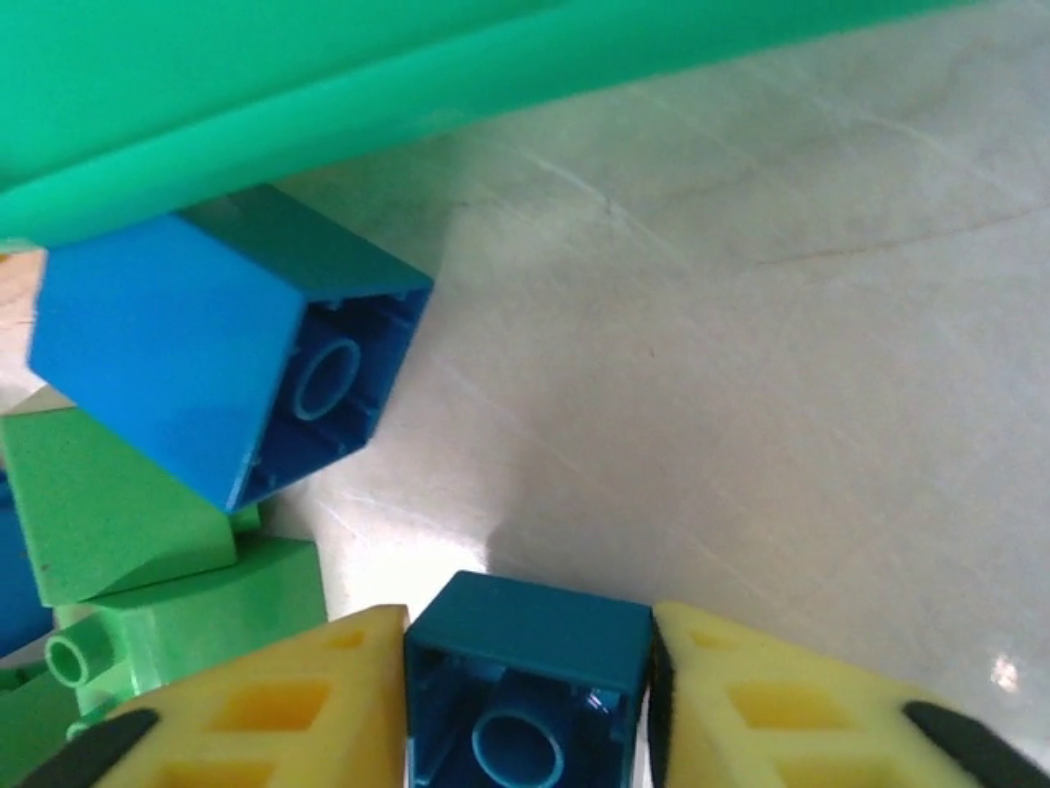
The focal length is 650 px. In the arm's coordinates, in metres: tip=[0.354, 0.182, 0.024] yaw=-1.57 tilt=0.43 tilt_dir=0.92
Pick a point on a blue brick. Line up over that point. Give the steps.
Blue brick: at (525, 631)
Spot straight below the gripper: (527, 639)
Error right in the image ≈ 0.001 m
Error up in the image ≈ 0.004 m
Image right, in the arm's axes = (cos(yaw), sin(yaw)) = (cos(-1.57), sin(-1.57)) = (0.001, -1.000)
Image up, in the arm's axes = (-sin(yaw), cos(yaw)) = (1.000, 0.001)
Move = error right · image right + error up · image up = 0.001 · (0.001, -1.000) + 0.004 · (1.000, 0.001) = (0.004, -0.001) m
Goal = tip + move = (0.354, 0.182) + (0.004, -0.001) = (0.358, 0.181) m
Length of the move = √(0.004² + (-0.001)²) = 0.004 m
Lined up already (within 0.02 m)? 0.004 < 0.02, so yes
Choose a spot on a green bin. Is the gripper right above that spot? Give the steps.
Green bin: at (412, 84)
Spot straight below the gripper: (527, 639)
Error right in the image ≈ 0.000 m
Error up in the image ≈ 0.069 m
Image right, in the arm's axes = (cos(yaw), sin(yaw)) = (cos(-1.57), sin(-1.57)) = (0.001, -1.000)
Image up, in the arm's axes = (-sin(yaw), cos(yaw)) = (1.000, 0.001)
Move = error right · image right + error up · image up = 0.000 · (0.001, -1.000) + 0.069 · (1.000, 0.001) = (0.069, 0.000) m
Goal = tip + move = (0.354, 0.182) + (0.069, 0.000) = (0.423, 0.182) m
Length of the move = √(0.069² + 0.000²) = 0.069 m
Lined up (within 0.02 m)? 0.069 ≥ 0.02, so no
